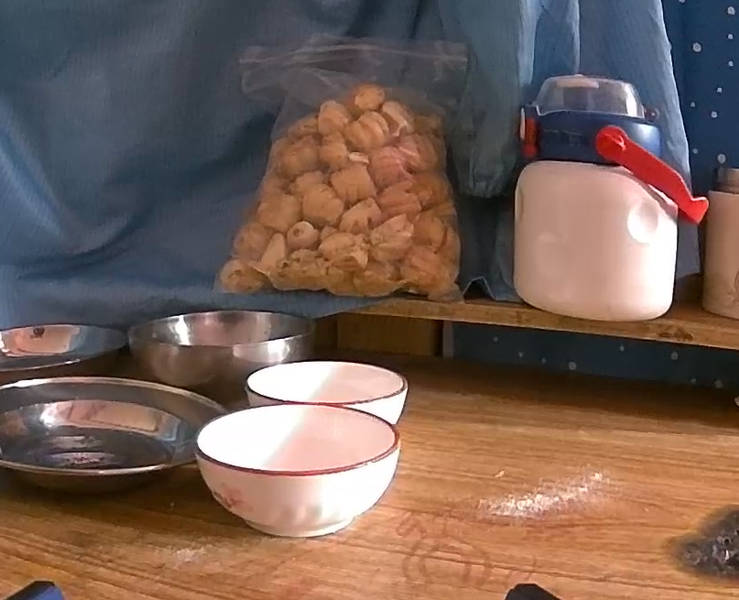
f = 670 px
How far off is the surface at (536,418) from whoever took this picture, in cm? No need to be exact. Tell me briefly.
The distance from the camera to the surface at (536,418) is 43 cm.
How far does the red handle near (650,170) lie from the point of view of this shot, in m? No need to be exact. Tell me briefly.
The red handle near (650,170) sits 0.39 m from the camera.
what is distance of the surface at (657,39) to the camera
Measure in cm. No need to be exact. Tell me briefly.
The camera sees the surface at (657,39) at a depth of 44 cm.
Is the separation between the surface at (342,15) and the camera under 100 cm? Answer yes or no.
Yes.
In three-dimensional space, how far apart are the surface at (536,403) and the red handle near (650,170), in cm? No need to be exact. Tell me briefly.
The distance of the surface at (536,403) from the red handle near (650,170) is about 18 cm.
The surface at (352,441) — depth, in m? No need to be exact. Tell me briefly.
In camera coordinates, the surface at (352,441) has a depth of 0.31 m.
